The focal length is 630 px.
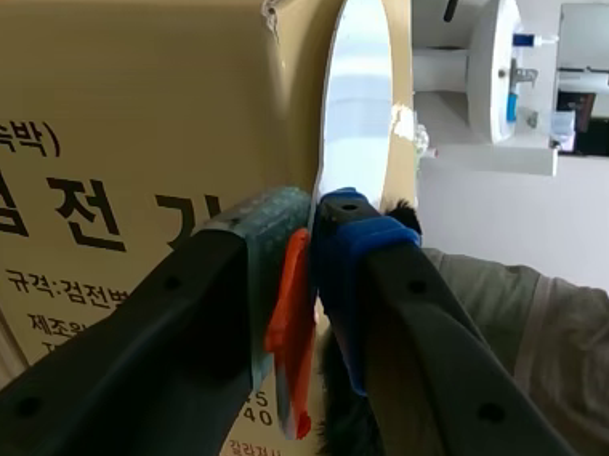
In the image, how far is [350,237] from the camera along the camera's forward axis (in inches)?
3.85

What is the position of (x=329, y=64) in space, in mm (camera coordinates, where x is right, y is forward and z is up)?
(5, 124, 33)

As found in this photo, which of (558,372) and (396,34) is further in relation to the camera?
(558,372)

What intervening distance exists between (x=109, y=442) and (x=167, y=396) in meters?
0.011

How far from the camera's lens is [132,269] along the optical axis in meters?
0.154

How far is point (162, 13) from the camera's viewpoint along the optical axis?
0.108 m

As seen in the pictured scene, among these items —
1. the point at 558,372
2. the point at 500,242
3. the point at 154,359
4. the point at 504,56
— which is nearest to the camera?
the point at 154,359

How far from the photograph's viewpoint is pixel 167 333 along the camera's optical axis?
79mm

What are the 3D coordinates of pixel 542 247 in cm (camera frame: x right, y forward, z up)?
(92.1, 235.6, -7.6)

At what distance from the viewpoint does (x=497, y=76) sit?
6.892 ft

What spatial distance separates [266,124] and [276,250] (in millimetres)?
25

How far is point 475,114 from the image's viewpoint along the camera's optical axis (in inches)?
86.54

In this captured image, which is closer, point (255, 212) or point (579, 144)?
point (255, 212)

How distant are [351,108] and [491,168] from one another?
7.427 ft

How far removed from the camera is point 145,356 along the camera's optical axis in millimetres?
75

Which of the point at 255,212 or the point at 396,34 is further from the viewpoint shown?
the point at 396,34

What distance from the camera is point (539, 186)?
2.333 m

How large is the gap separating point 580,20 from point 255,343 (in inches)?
100.66

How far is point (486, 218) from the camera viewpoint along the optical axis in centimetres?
243.9

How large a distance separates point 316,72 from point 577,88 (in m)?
2.614

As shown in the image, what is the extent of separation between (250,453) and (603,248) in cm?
237.0

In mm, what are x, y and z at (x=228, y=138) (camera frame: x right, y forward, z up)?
(-14, 119, 17)

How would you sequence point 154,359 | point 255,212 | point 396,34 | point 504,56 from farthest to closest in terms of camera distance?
point 504,56
point 396,34
point 255,212
point 154,359
